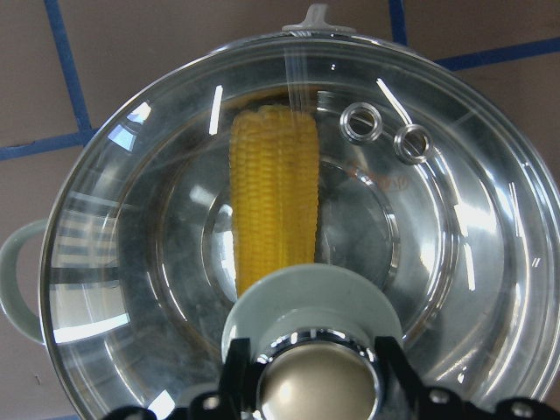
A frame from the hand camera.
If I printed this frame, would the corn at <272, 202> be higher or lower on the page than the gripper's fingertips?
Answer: higher
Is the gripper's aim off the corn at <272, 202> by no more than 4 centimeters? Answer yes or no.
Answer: no
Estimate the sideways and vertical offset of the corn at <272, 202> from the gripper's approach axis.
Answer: left: 1.7 centimeters and up: 5.7 centimeters
